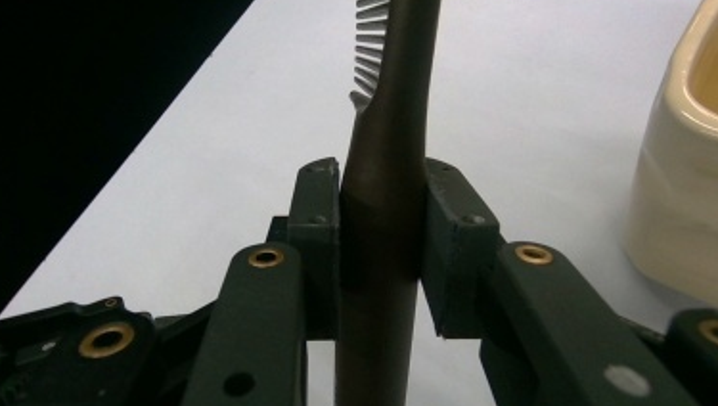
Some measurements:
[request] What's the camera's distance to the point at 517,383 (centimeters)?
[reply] 6.8 cm
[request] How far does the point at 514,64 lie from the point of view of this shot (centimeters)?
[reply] 26.7 cm
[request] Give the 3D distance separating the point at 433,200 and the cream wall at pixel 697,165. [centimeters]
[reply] 7.3 cm
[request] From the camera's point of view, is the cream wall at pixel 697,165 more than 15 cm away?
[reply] no
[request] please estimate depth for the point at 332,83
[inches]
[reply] 12.8 in
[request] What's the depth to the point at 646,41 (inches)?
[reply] 9.3 in
